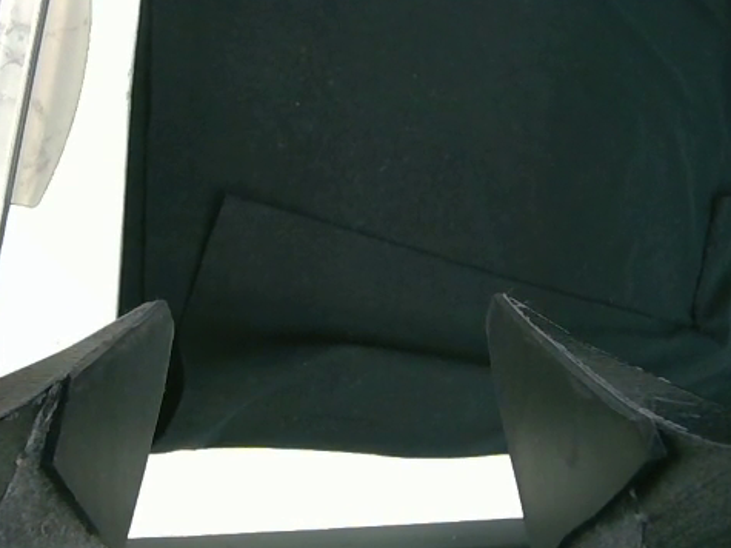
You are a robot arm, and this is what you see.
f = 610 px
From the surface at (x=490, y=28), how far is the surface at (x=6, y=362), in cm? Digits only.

33.8

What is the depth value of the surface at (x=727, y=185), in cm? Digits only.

54.2

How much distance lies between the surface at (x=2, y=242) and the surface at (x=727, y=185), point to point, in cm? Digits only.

56.2

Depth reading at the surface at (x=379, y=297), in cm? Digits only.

36.4

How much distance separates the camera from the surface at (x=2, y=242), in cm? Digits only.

25.7

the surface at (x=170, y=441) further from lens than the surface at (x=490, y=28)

Nope

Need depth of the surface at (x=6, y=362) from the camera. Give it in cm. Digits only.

26.4

